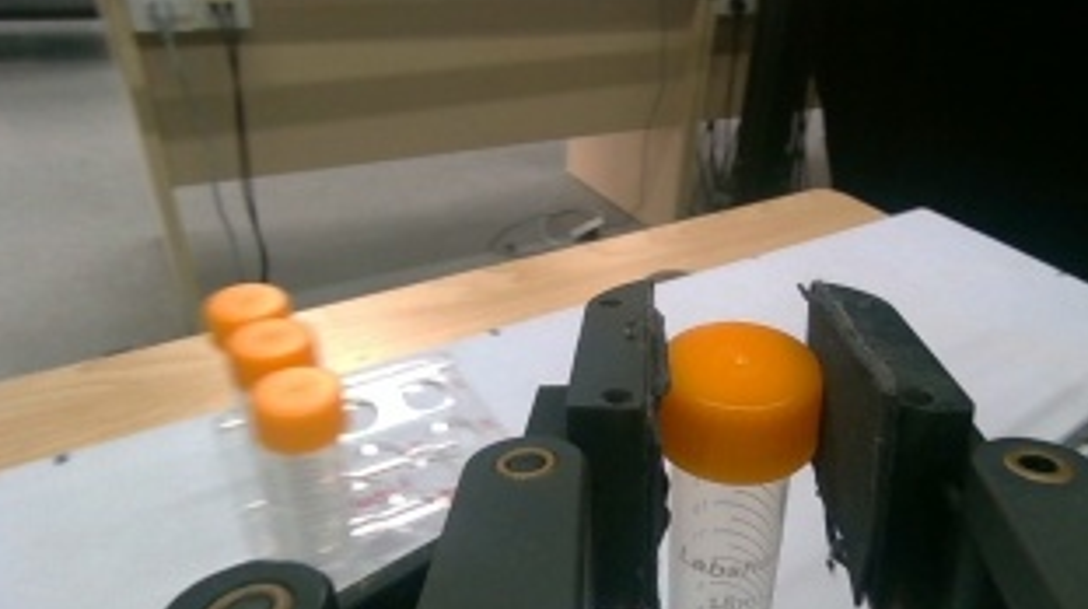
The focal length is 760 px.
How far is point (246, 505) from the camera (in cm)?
30.4
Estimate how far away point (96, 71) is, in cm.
292.0
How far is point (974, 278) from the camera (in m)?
0.537
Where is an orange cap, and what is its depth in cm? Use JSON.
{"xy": [739, 411], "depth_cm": 9.1}
